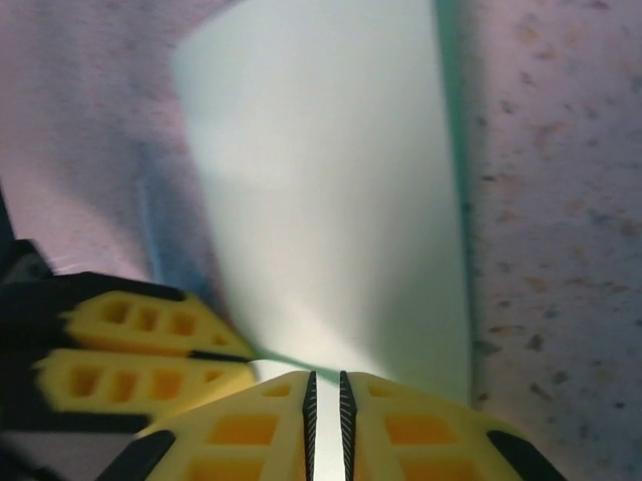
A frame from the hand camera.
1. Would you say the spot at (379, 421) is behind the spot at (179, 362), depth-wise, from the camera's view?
no
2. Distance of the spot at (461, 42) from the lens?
6.8 cm
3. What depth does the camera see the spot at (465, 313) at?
8.1 cm
